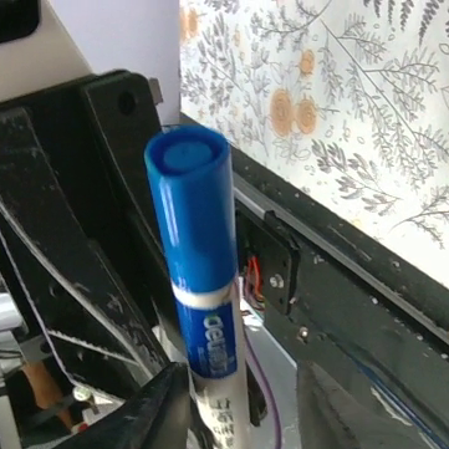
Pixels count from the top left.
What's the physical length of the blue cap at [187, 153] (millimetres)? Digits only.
33

